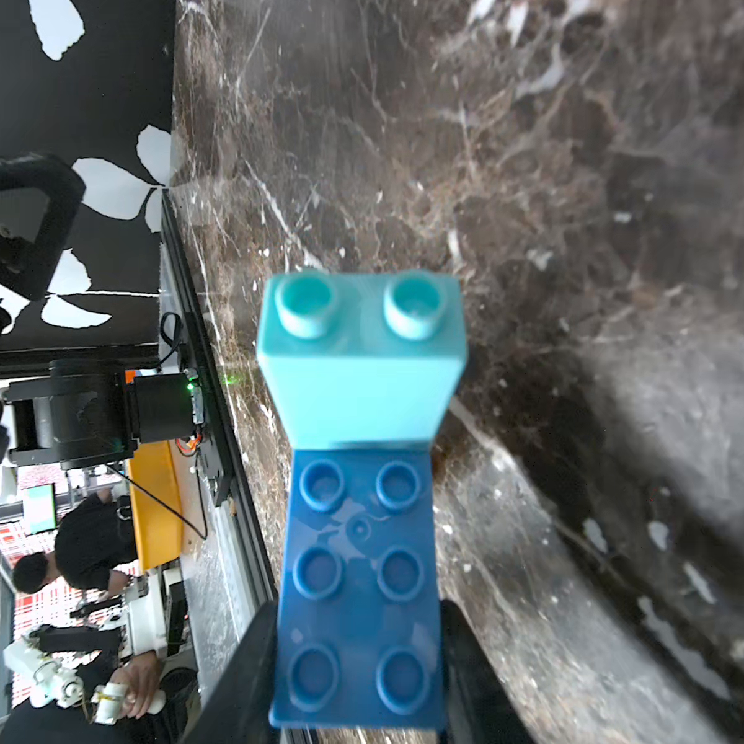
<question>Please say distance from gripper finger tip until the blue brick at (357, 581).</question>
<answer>2.0 cm away.</answer>
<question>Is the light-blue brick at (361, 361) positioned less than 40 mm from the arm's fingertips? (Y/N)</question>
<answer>N</answer>
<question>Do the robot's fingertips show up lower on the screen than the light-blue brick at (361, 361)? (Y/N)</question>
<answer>Y.</answer>
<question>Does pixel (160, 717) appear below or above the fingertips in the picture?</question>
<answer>In the picture, pixel (160, 717) is below the fingertips.</answer>
